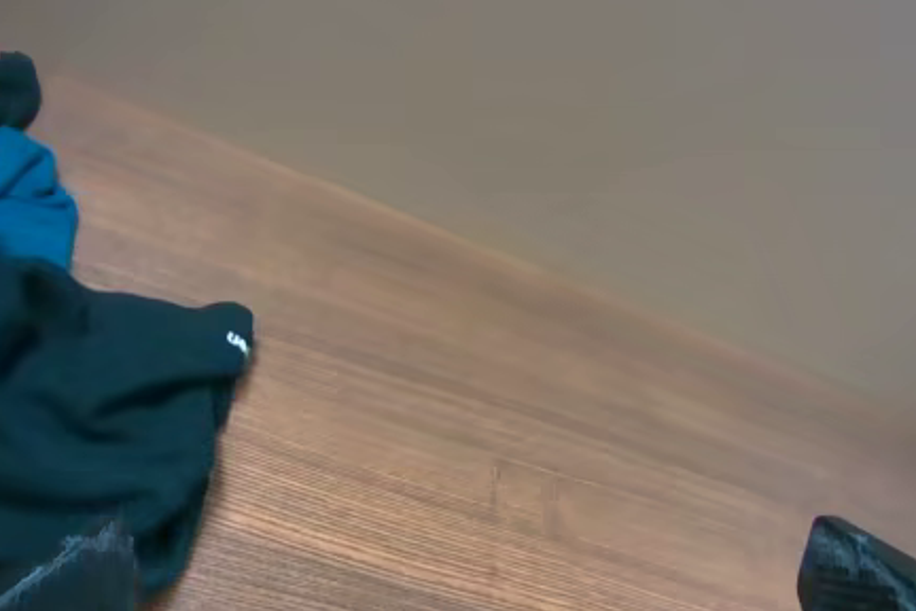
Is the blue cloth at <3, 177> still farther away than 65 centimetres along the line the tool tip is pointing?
No
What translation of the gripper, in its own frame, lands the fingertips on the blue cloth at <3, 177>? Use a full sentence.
The gripper should go 26.7 centimetres to the left, 3.2 centimetres down and 30.8 centimetres forward.
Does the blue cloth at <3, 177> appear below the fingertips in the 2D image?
No.
